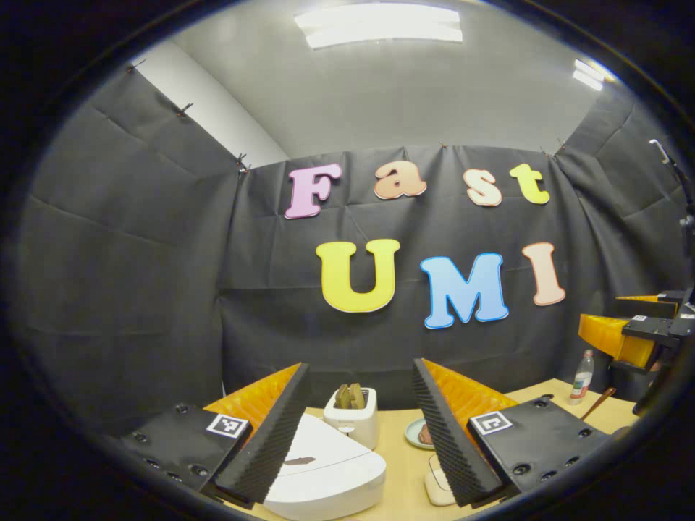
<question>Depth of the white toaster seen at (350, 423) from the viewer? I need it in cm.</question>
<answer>44.9 centimetres.</answer>
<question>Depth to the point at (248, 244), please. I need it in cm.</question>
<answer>114.0 centimetres.</answer>
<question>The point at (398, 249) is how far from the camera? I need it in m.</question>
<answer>0.924 metres.</answer>
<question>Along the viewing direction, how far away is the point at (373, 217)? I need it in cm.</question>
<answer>101.3 centimetres.</answer>
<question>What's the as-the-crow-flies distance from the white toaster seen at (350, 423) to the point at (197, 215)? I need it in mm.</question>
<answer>1182 millimetres.</answer>
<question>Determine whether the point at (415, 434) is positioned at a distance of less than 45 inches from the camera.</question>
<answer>Yes.</answer>
